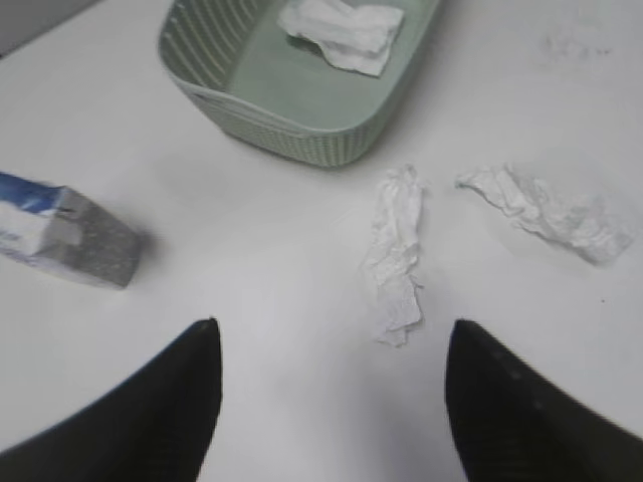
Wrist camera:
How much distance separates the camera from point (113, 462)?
6.5 cm
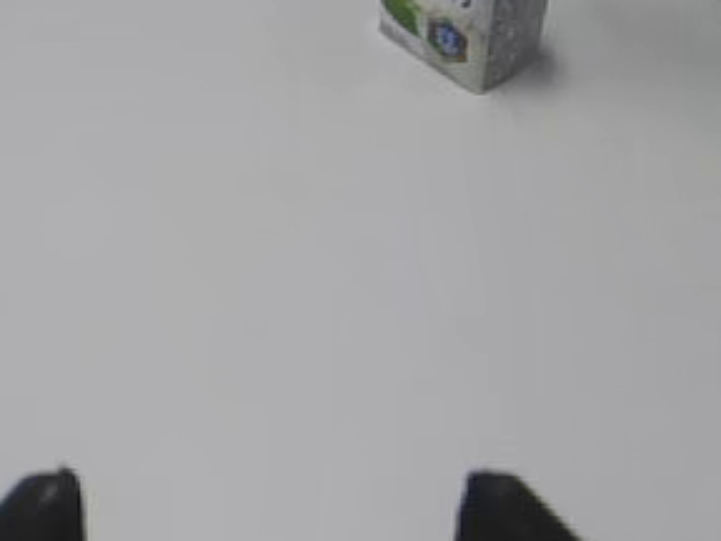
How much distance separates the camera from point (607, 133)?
51.5 cm
